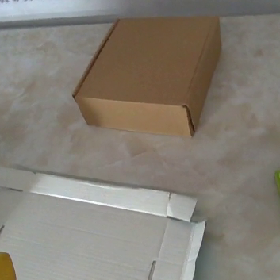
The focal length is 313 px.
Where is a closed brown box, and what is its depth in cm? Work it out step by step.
Position in the image: (148, 72)
Edge pixels: (88, 66), (211, 77)
Apparent size = sqrt((211 - 88)^2 + (77 - 66)^2) = 123 px
Actual size ≈ 16.3 cm
Depth = focal length * actual size / apparent size = 313 * 16.3 / 123 = 41.5 cm
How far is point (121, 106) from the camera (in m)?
0.368
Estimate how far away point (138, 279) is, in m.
0.298
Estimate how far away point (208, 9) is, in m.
0.509
